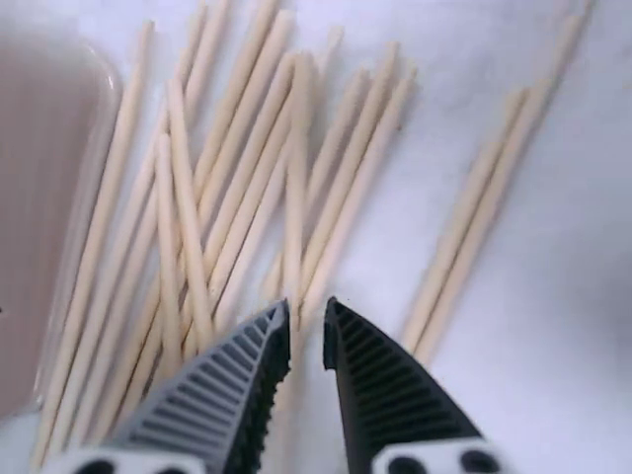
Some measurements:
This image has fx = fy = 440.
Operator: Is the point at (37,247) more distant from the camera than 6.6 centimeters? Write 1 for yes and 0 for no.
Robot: 1
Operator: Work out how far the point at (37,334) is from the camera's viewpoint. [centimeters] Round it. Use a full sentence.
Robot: The distance between the lens and the point at (37,334) is 16 centimeters.
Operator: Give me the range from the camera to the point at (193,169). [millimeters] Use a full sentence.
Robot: Relative to the camera, the point at (193,169) sits at a depth of 155 millimeters.
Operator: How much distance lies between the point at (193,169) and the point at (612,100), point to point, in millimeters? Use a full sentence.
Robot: Taking depth into account, the point at (193,169) and the point at (612,100) are 133 millimeters apart.
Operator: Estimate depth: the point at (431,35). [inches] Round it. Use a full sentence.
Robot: In camera coordinates, the point at (431,35) has a depth of 5 inches.
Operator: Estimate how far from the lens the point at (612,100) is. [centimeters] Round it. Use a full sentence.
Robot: The z-distance from the camera to the point at (612,100) is 13 centimeters.
